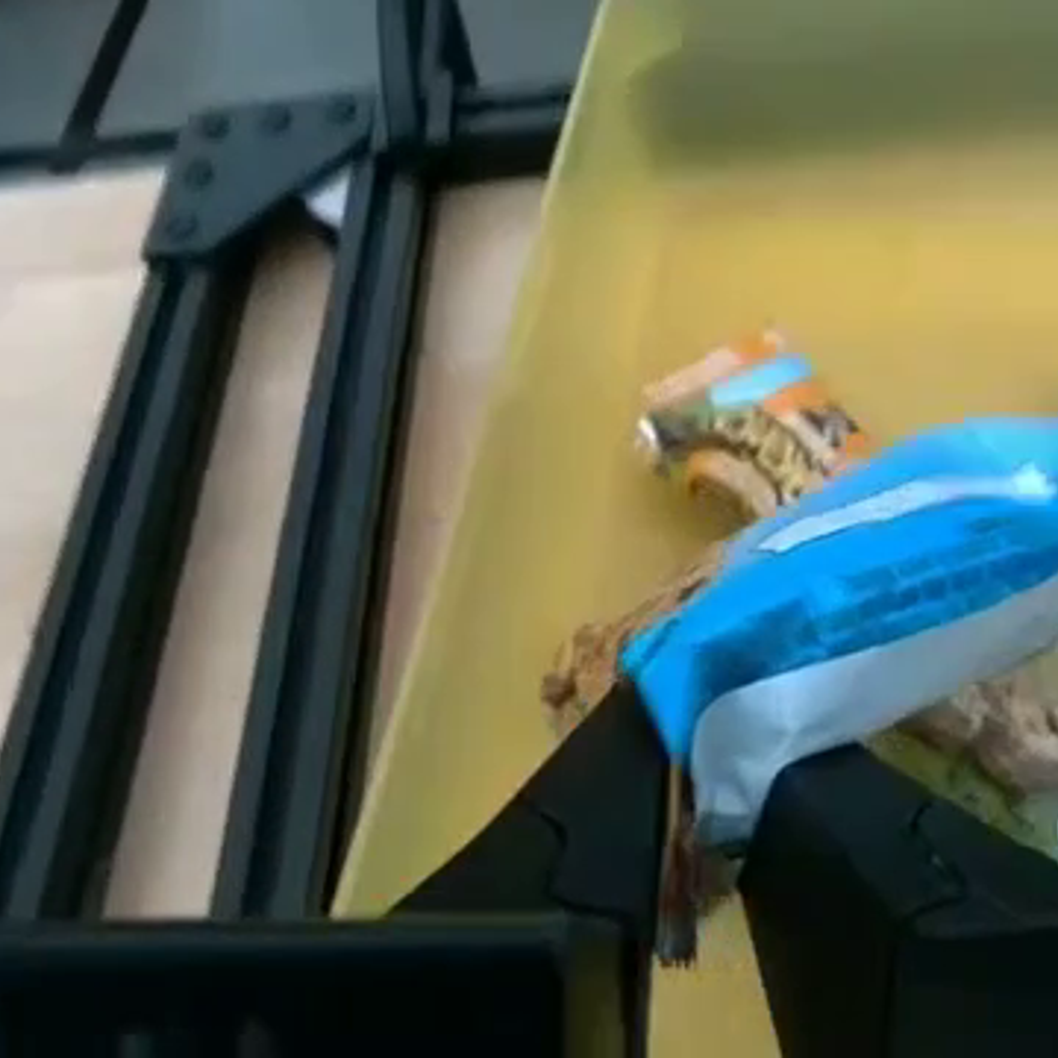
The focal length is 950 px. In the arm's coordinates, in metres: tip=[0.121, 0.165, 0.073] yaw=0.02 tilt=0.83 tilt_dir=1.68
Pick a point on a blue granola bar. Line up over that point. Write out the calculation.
Blue granola bar: pixel (985, 551)
Spot straight below the gripper: (683, 703)
Gap right in the image ~ 0.031 m
Gap up in the image ~ 0.009 m
Image right, in the arm's axes = (cos(yaw), sin(yaw)) = (cos(0.02), sin(0.02)) = (1.000, 0.020)
Image up, in the arm's axes = (-sin(yaw), cos(yaw)) = (-0.020, 1.000)
Move = gap right * image right + gap up * image up = 0.031 * (1.000, 0.020) + 0.009 * (-0.020, 1.000) = (0.031, 0.010) m
Target = tip + move = (0.121, 0.165) + (0.031, 0.010) = (0.152, 0.175) m
Length of the move = sqrt(0.031**2 + 0.010**2) = 0.033 m
Lined up before moving (within 0.02 m)? 0.033 >= 0.02, so no
